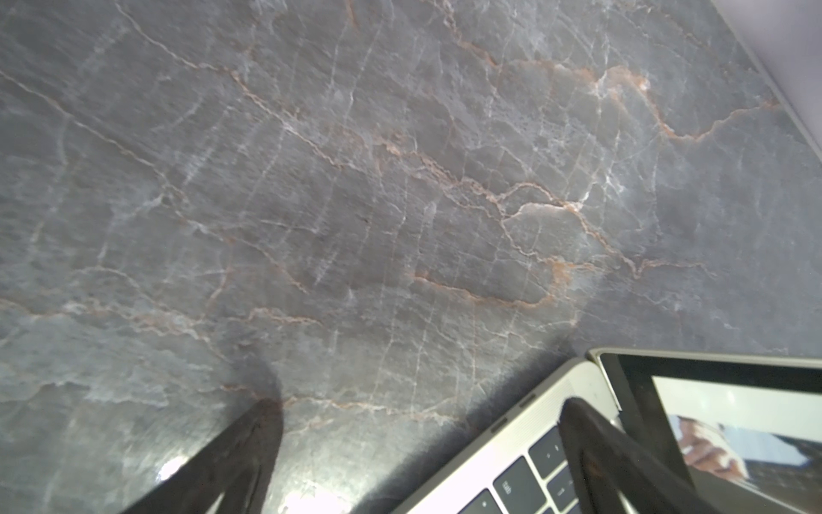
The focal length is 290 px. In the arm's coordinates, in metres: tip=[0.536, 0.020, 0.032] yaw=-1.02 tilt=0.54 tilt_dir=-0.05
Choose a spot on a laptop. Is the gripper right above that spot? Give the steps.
Laptop: pixel (723, 414)
Where the gripper would land: (401, 393)
Error right in the picture ≈ 0.095 m
Error up in the picture ≈ 0.000 m
Picture right, in the arm's axes = (cos(yaw), sin(yaw)) = (cos(-1.02), sin(-1.02)) = (0.523, -0.852)
Picture up, in the arm's axes = (-sin(yaw), cos(yaw)) = (0.852, 0.523)
Move = error right × picture right + error up × picture up = 0.095 × (0.523, -0.852) + 0.000 × (0.852, 0.523) = (0.050, -0.081) m
Goal = tip + move = (0.536, 0.020) + (0.050, -0.081) = (0.586, -0.061) m
Length of the move = √(0.050² + (-0.081)²) = 0.095 m
Lined up (within 0.02 m)? 0.095 ≥ 0.02, so no
